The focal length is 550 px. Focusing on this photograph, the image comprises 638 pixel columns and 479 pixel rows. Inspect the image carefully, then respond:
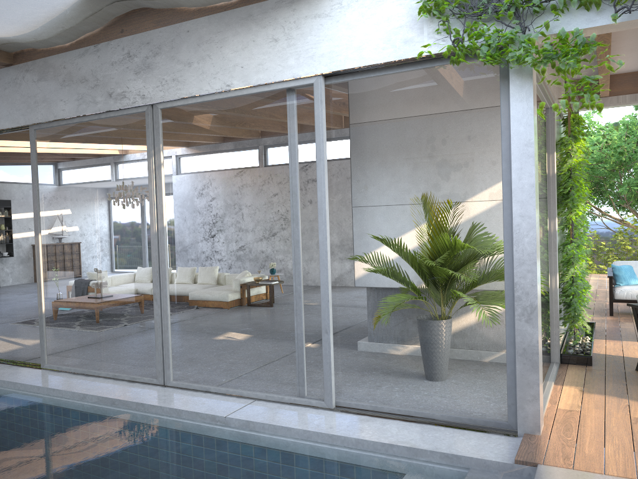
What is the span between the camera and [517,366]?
3853mm

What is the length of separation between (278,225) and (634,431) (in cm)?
305

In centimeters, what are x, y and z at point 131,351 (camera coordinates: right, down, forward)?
(-189, 113, 558)

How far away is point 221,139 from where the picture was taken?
4.96 meters

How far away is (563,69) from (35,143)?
5385 millimetres

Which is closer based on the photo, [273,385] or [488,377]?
[488,377]

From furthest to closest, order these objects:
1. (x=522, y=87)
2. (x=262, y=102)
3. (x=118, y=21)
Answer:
1. (x=118, y=21)
2. (x=262, y=102)
3. (x=522, y=87)

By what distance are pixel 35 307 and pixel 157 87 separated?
7933 mm

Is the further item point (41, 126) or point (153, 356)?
point (41, 126)

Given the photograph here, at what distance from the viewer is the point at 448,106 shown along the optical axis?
4.09 meters

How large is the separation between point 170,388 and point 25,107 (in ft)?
11.6

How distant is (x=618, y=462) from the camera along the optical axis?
3.35 metres

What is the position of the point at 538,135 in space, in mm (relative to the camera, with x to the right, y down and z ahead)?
(1795, -853, 4516)

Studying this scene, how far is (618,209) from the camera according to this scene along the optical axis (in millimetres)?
19857

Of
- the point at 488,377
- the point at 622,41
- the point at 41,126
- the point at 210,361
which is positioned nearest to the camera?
the point at 488,377

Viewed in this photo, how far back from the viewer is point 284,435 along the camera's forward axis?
165 inches

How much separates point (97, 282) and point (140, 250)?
71 cm

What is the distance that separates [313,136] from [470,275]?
1.68m

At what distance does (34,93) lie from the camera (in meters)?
6.08

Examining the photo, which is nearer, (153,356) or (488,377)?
(488,377)

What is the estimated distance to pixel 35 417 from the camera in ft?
15.7

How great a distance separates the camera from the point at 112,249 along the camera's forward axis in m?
5.65

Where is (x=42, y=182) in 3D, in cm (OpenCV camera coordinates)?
(-306, -63, 611)
